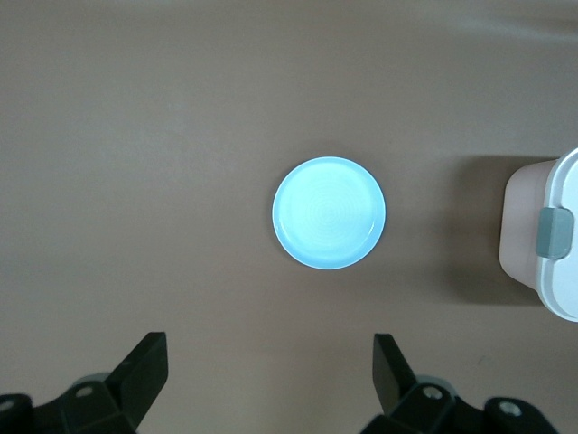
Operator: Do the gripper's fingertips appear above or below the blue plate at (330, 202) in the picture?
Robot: below
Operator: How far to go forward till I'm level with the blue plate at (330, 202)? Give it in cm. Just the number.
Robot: 43.1
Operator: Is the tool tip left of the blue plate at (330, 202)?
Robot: yes
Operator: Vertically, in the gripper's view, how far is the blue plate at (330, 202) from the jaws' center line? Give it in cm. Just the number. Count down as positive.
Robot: -5.5
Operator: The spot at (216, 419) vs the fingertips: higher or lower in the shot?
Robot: lower
